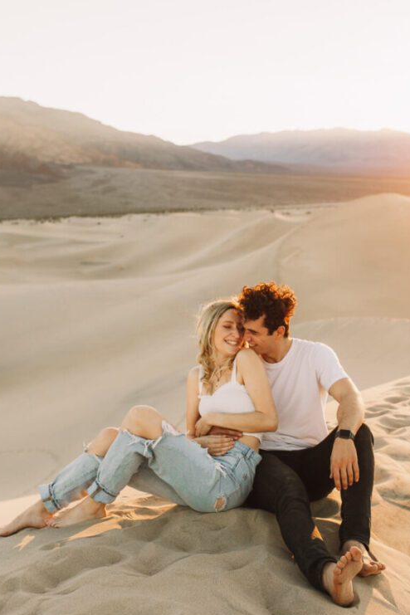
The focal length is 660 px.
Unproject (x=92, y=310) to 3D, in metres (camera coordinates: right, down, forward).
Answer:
(-2.38, 0.07, 14.01)

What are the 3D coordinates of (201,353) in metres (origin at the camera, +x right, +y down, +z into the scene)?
(-0.02, 0.25, 3.53)

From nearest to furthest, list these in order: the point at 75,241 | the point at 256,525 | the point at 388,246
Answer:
the point at 256,525 < the point at 388,246 < the point at 75,241

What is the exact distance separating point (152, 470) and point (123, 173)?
67459 mm

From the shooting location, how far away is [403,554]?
3077 mm

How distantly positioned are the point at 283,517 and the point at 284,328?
3.27ft

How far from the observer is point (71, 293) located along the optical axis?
583 inches

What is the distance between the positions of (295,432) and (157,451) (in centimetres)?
84

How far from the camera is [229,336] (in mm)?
3426

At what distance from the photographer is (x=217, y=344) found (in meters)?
3.44

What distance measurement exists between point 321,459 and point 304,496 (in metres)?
0.39

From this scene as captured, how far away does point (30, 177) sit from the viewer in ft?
210

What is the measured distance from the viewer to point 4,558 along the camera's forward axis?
326cm

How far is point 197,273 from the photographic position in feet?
59.5

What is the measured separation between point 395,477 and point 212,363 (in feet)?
4.52

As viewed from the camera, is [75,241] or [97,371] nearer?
[97,371]

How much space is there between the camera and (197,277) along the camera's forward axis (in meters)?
17.1

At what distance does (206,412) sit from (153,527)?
2.13 feet

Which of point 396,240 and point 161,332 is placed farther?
point 396,240

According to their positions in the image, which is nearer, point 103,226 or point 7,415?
point 7,415

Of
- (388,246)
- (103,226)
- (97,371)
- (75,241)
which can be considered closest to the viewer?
(97,371)

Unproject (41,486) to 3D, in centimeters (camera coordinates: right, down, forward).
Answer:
(-89, 97, 361)

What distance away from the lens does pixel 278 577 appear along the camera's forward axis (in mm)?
2659
